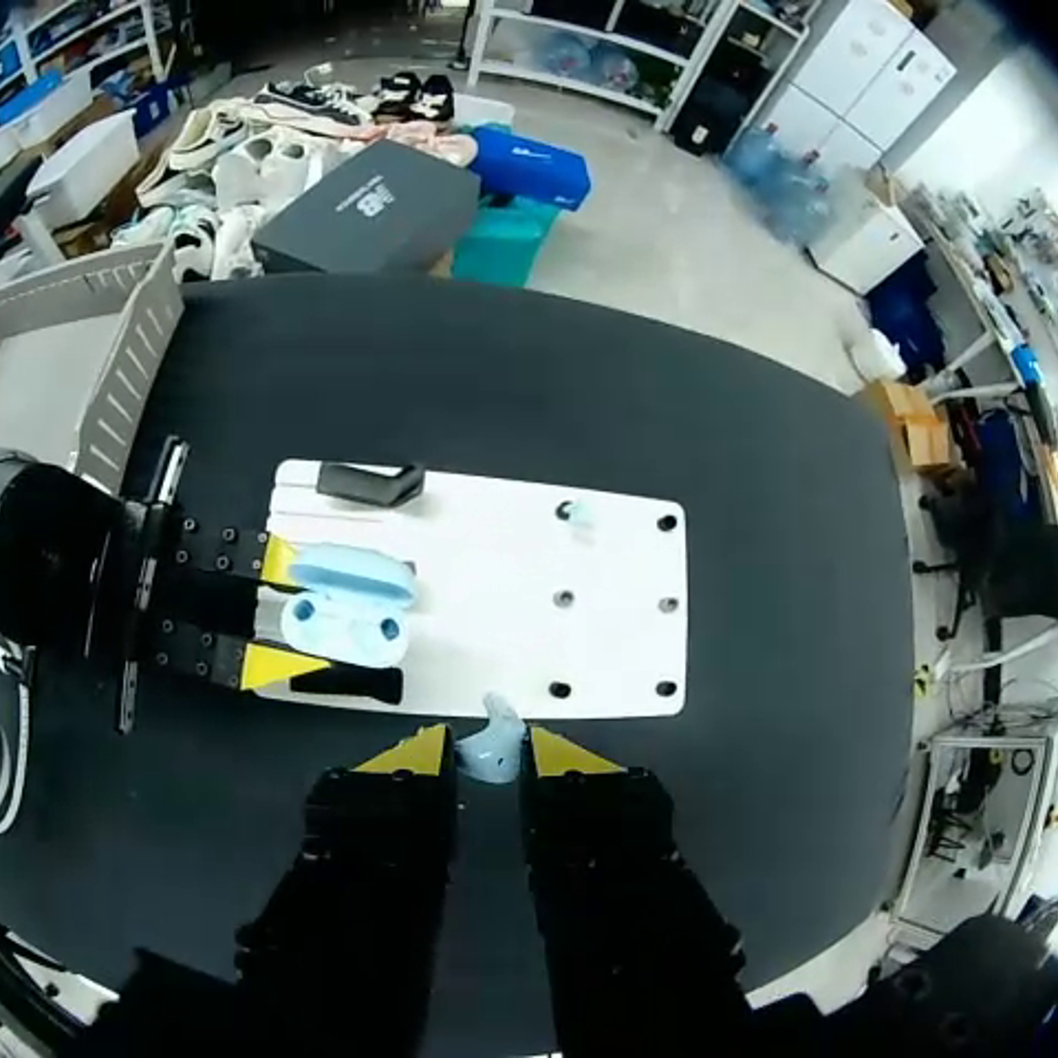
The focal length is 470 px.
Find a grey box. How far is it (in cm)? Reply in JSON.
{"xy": [395, 208], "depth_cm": 52.4}
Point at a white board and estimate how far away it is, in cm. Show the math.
Pixel: (497, 627)
Opposite edges: (466, 715), (487, 480)
Apparent span = √((487 - 466)² + (715 - 480)²) = 236 px
Actual span ≈ 15.6 cm
Distance from the camera = focal length · actual span / apparent span = 470 · 15.6 / 236 = 31.1 cm
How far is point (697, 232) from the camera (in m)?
1.558
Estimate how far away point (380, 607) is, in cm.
17.0
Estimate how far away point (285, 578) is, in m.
0.169
